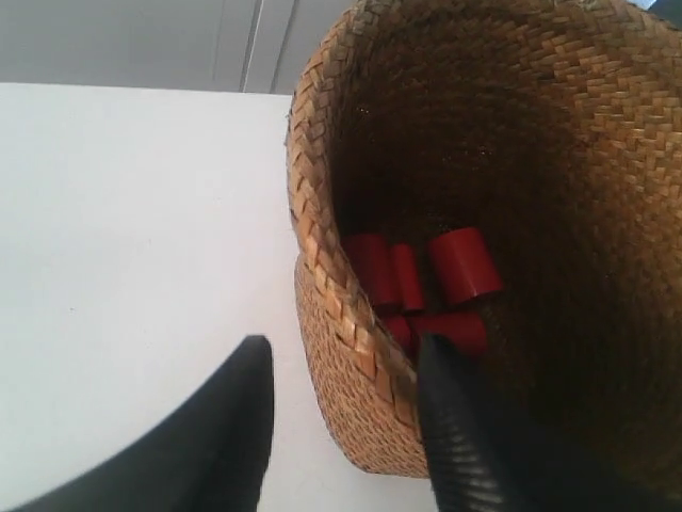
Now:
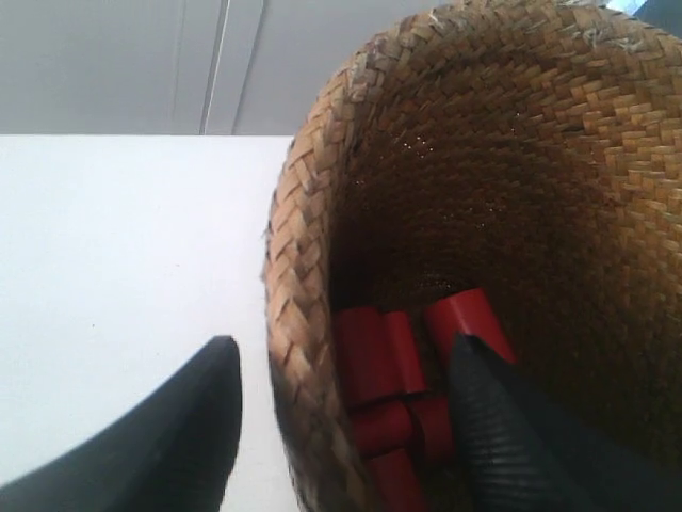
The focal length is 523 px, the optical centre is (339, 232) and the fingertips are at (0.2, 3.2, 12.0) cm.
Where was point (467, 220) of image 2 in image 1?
[463, 162]
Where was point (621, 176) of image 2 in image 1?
[588, 119]
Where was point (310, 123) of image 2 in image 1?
[322, 46]
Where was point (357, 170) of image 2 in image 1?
[361, 95]
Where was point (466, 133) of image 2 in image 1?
[455, 78]
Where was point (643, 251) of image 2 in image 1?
[608, 186]
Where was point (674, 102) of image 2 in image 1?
[626, 53]
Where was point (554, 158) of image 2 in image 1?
[532, 103]
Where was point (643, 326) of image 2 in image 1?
[609, 252]
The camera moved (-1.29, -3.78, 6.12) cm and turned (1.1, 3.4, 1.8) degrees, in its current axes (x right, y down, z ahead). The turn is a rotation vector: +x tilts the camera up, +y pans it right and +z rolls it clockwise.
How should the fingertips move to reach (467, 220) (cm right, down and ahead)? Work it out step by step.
Match in image 1: (463, 162)
Lens distortion: small
Corrected for the turn = (463, 162) rotated by (-1.1, -3.4, -1.8) degrees = (428, 170)
Shift in y = 170 - 220 = -50 px
Pixels from centre = 170 - 232 = -62 px
Depth = (focal length * move down - pixels from centre * move ahead) / shift = (523 * (-3.78) - (-62) * 6.12) / (-50) = (-1976.94 - (-379.44)) / (-50) = -1597.5 / (-50) = 31.9 cm
Right of the camera = (x - centre x) * depth / focal length = (467 - 339) * 31.9 / 523 = 7.8 cm
Down from the camera = (y - centre y) * depth / focal length = (220 - 232) * 31.9 / 523 = -0.7 cm
Offset = (right, down, depth) - fingertips = (7.8, -0.7, 31.9) - (0.2, 3.2, 12.0) = (7.6, -3.9, 19.9) cm
Between the fingers? no
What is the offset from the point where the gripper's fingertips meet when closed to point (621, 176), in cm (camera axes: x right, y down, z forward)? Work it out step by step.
Match in image 1: (588, 119)
Lens distortion: small
Corrected for the turn = (588, 119) rotated by (-1.1, -3.4, -1.8) degrees = (547, 125)
Shift in x = 547 - 621 = -74 px
Pixels from centre = 547 - 339 = 208 px
Depth = (focal length * move right - pixels from centre * move ahead) / shift = (523 * (-1.29) - 208 * 6.12) / (-74) = (-674.67 - 1272.96) / (-74) = -1947.63 / (-74) = 26.3 cm
Right of the camera = (x - centre x) * depth / focal length = (621 - 339) * 26.3 / 523 = 14.2 cm
Down from the camera = (y - centre y) * depth / focal length = (176 - 232) * 26.3 / 523 = -2.8 cm
Offset = (right, down, depth) - fingertips = (14.2, -2.8, 26.3) - (0.2, 3.2, 12.0) = (14.0, -6.0, 14.3) cm
Between the fingers? no
